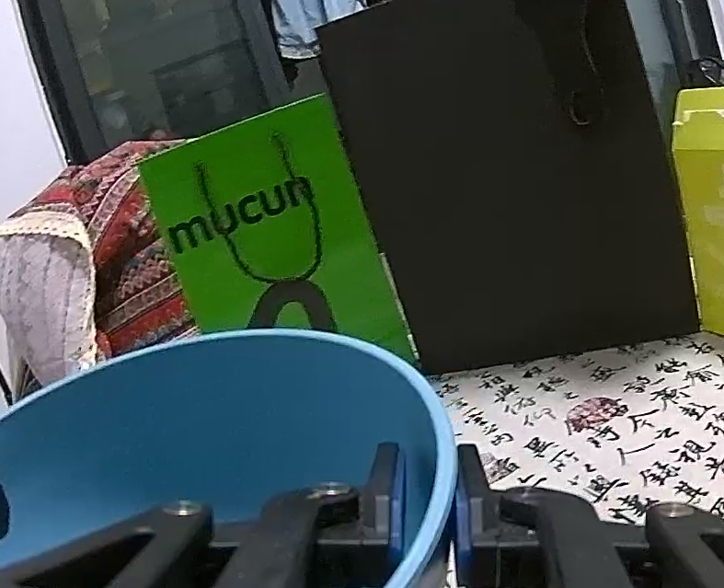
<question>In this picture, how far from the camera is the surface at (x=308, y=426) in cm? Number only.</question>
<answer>18.9</answer>
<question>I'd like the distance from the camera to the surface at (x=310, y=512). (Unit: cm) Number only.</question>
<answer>9.9</answer>
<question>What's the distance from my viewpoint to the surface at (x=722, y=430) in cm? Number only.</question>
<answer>40.0</answer>
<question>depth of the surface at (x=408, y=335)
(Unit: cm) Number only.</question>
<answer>64.4</answer>
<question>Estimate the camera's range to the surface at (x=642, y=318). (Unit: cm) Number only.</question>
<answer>54.5</answer>
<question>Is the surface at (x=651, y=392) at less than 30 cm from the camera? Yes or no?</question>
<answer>no</answer>
